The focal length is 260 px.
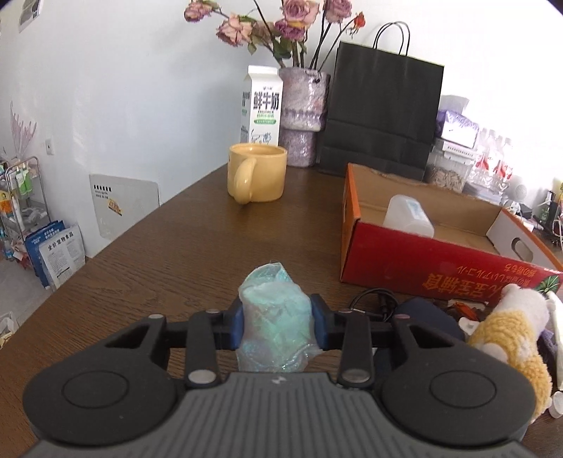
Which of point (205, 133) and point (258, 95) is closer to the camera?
point (258, 95)

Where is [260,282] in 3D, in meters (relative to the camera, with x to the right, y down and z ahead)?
(-0.010, 0.024, 0.132)

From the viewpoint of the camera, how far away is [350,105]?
20.78 inches

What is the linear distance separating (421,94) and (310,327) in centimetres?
58.4

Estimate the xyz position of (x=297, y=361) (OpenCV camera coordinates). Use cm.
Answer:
(0.8, 6.0, 11.6)

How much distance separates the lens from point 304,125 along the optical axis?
563 mm

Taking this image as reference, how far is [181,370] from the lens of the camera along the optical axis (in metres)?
0.156

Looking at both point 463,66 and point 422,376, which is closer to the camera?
point 422,376

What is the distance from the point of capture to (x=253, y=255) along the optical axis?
0.287m

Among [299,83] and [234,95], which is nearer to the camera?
[299,83]

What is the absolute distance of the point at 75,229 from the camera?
109.9 centimetres

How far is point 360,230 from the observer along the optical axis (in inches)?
8.85

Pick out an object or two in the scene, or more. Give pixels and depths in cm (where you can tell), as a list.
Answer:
- clear plastic container (408,215)
- black paper bag (382,112): 51.5 cm
- crumpled pale green plastic bag (274,313): 11.9 cm
- yellow mug (256,172): 38.3 cm
- box (422,254): 22.0 cm
- milk carton (261,105): 51.3 cm

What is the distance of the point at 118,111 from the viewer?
0.766 metres

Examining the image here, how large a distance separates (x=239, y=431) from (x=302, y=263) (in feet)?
0.800

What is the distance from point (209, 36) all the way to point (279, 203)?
1.971 ft

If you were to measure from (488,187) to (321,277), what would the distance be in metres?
0.645

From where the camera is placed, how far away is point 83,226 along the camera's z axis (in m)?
1.101
